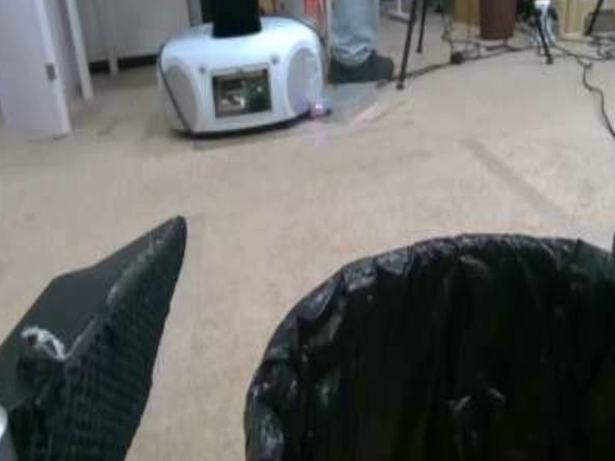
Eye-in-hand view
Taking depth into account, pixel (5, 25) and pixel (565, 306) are 183 centimetres apart.
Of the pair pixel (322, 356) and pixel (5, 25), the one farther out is pixel (5, 25).
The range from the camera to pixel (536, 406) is 34 centimetres.
